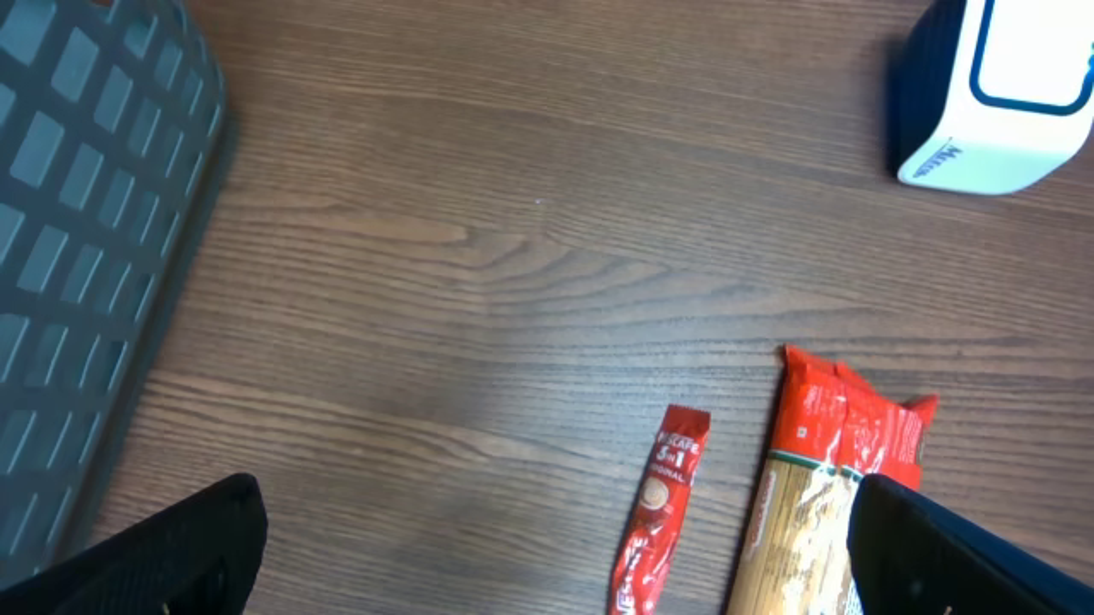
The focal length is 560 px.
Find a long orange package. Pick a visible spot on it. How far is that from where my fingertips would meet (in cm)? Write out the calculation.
Where the fingertips would meet: at (544, 505), depth ≈ 9.5 cm
Long orange package: at (640, 574), depth ≈ 30.5 cm
Ahead = object depth − fingertip depth = 30.5 − 9.5 = 21.0 cm
Right of the fingertips ≈ 5.1 cm
Down from the fingertips ≈ 11.3 cm
Straight-line distance = √(ahead² + right² + down²) = √(21.0² + 5.1² + 11.3²) = 24.4 cm
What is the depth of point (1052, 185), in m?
0.384
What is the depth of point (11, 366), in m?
0.214
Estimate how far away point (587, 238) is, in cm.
35.7
